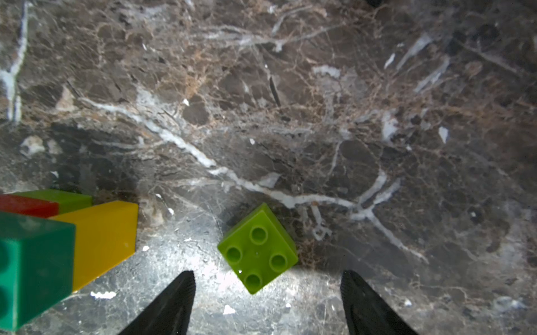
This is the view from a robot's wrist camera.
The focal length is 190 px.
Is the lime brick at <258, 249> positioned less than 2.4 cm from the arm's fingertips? Yes
